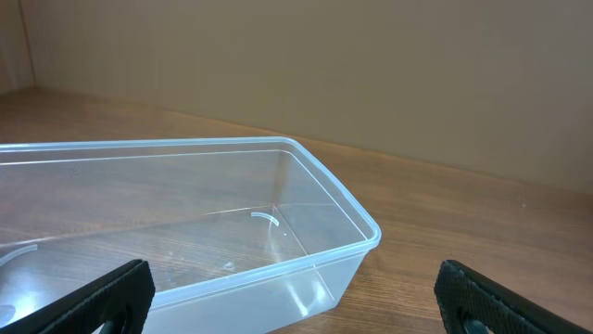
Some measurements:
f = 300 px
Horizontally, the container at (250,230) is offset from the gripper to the left.
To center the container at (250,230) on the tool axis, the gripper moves 55 mm left and 154 mm down.
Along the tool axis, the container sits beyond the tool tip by 221 mm.
